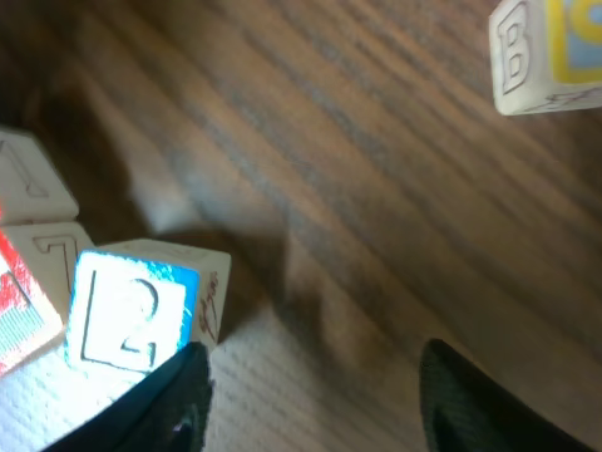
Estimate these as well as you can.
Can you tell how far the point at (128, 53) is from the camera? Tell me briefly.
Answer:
The z-distance from the camera to the point at (128, 53) is 12.3 cm.
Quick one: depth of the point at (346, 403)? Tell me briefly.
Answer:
The distance from the camera to the point at (346, 403) is 12.2 cm.
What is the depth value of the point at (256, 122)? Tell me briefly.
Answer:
Measured from the camera, the point at (256, 122) is 12.1 cm away.
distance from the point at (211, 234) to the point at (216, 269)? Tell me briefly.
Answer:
The distance of the point at (211, 234) from the point at (216, 269) is about 1.9 cm.
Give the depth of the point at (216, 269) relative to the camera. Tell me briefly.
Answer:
In camera coordinates, the point at (216, 269) has a depth of 10.7 cm.
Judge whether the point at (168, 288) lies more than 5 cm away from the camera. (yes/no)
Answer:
Yes.
